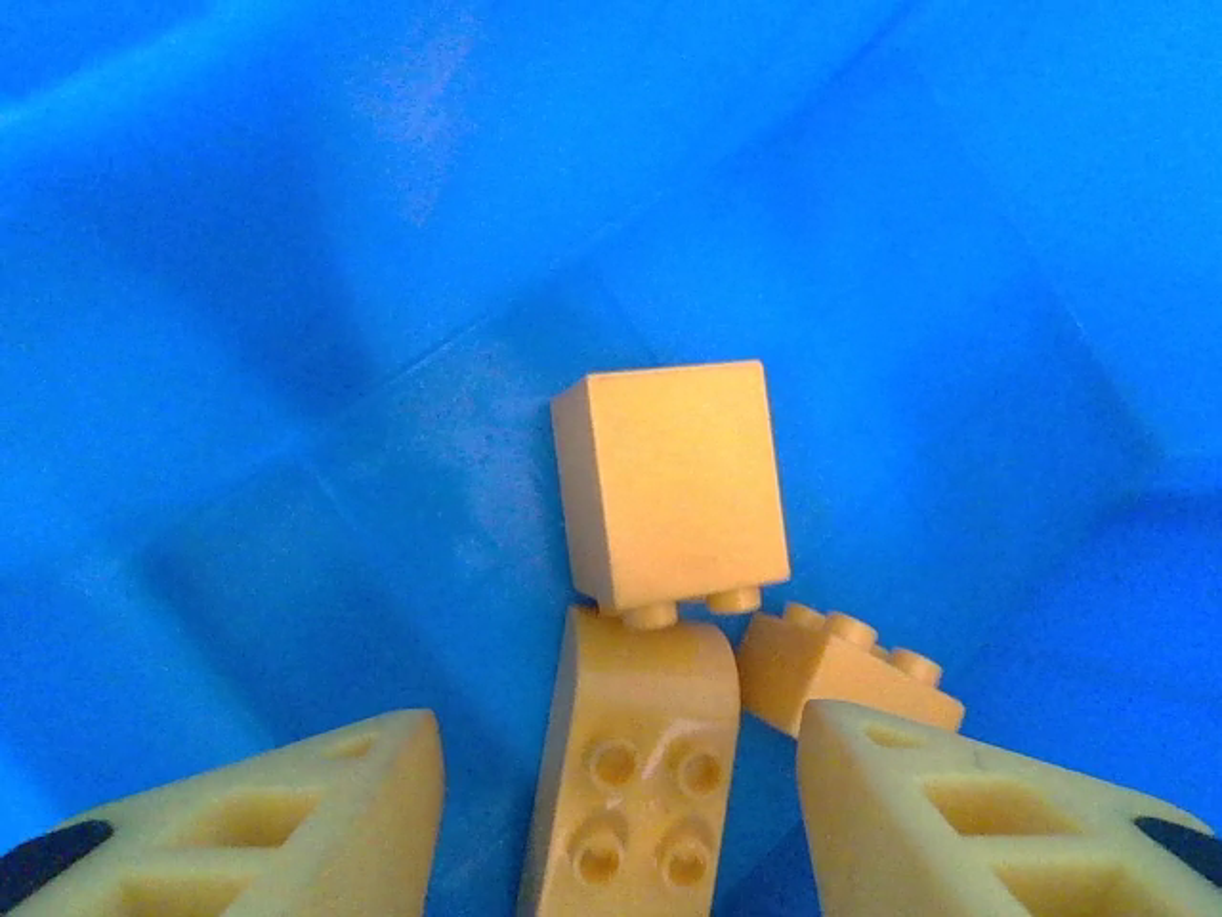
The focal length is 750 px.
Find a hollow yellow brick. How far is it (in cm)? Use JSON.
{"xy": [663, 449], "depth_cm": 12.4}
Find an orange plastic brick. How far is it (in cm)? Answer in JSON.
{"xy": [642, 726], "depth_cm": 12.8}
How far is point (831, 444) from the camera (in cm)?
16.9
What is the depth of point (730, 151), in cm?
16.3
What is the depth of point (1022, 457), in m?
0.183
